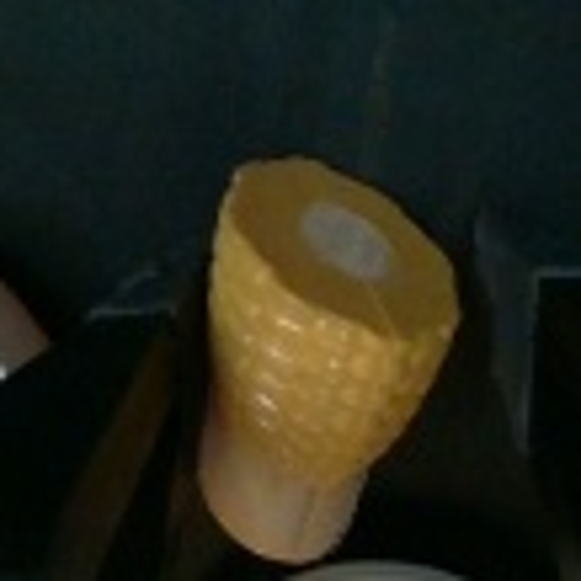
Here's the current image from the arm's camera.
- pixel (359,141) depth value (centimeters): 14.2
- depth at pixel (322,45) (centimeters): 13.9
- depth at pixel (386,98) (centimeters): 14.0
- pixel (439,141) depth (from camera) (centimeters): 14.0
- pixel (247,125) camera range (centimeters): 14.4
